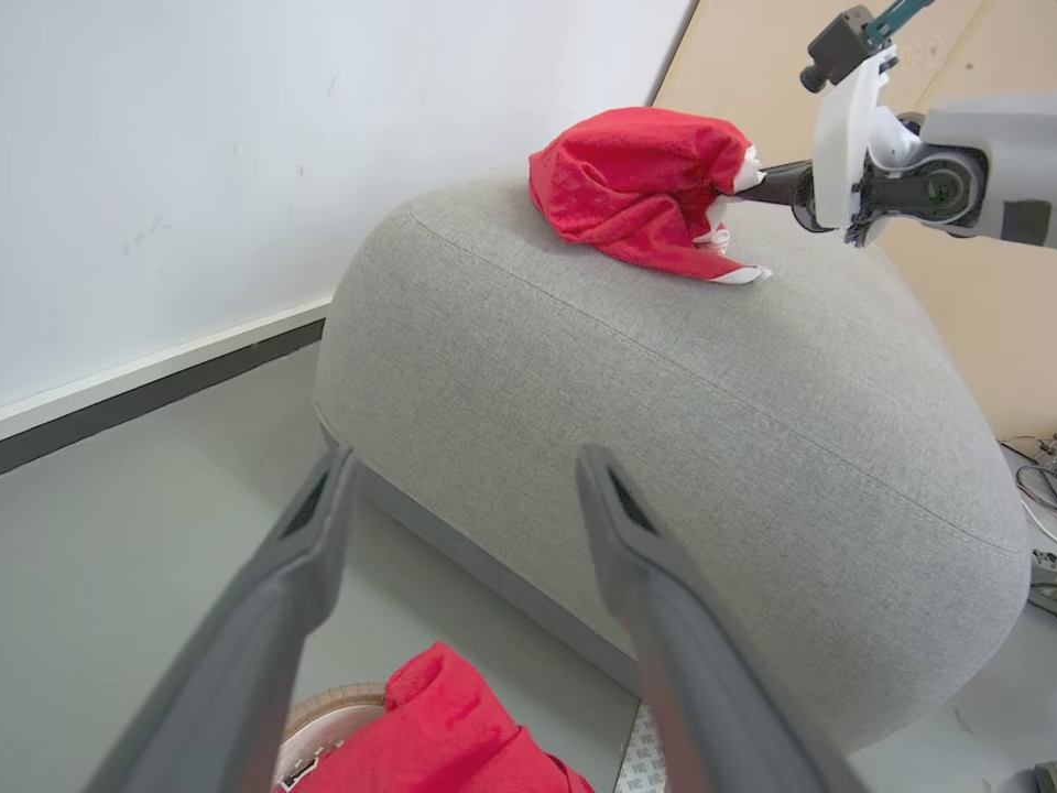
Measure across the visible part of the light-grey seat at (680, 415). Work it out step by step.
Real size ≈ 52.0 cm
Edges: (399, 209), (996, 647)
Apparent size = sqrt((996 - 399)^2 + (647 - 209)^2) = 740 px
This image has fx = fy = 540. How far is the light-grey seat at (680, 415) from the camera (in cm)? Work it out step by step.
Distance from the camera = focal length * real size / apparent size = 540 * 52.0 / 740 = 37.9 cm
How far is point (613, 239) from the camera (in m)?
0.407
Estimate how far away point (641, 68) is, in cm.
128.0
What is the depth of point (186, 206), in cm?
52.1
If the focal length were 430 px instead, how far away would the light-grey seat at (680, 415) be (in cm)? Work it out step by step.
Distance from the camera = focal length * real size / apparent size = 430 * 52.0 / 740 = 30.2 cm
